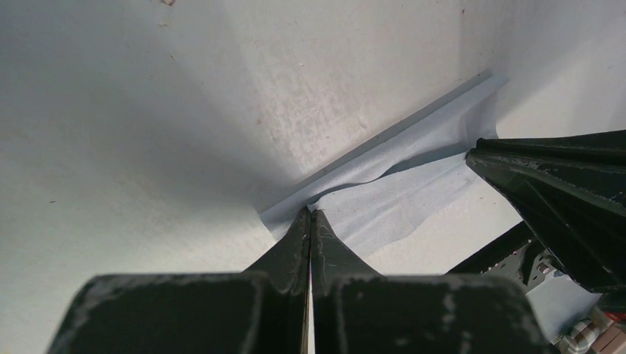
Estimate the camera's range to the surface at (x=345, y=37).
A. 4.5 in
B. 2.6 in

A. 4.5 in

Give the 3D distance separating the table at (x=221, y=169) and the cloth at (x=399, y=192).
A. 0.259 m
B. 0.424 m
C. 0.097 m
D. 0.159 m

C. 0.097 m

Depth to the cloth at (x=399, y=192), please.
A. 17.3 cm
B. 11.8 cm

A. 17.3 cm

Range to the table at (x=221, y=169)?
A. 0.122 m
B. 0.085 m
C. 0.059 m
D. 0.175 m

A. 0.122 m

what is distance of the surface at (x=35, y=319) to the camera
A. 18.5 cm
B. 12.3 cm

B. 12.3 cm

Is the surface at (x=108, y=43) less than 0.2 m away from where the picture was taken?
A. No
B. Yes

B. Yes

